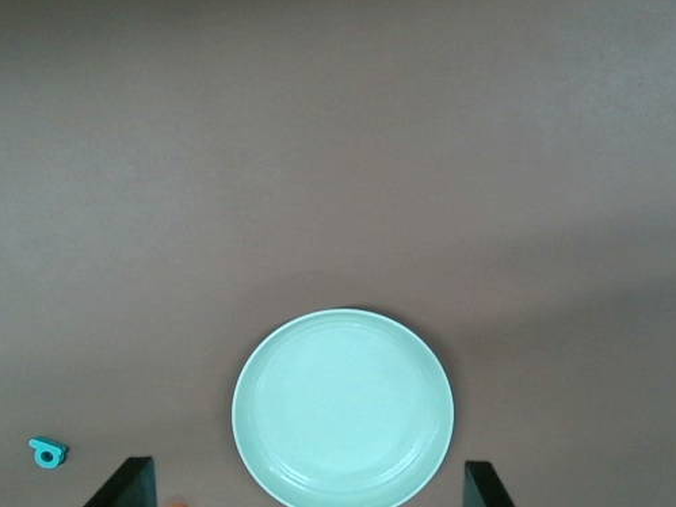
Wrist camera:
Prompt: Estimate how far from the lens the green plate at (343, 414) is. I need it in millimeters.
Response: 481

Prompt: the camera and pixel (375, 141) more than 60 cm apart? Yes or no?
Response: no

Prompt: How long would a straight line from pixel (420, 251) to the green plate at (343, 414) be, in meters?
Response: 0.166

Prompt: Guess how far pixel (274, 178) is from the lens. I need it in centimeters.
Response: 46.6

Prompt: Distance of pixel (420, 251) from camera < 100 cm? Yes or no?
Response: yes

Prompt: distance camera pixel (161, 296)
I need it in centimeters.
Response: 47.8

